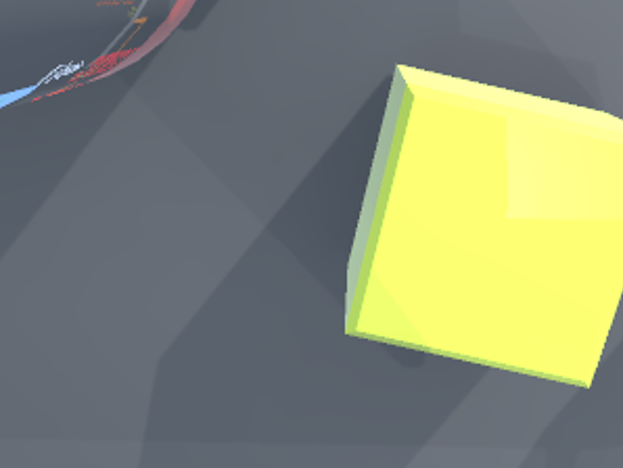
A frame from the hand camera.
**Estimate the camera's range to the block near 498,226. Round it.**
About 4 inches

**Guess how far pixel 281,293 is from the lens. Round it.**
About 6 inches

**Measure the straight-line distance from the block near 498,226 to pixel 28,253. Round it.**
About 3 inches

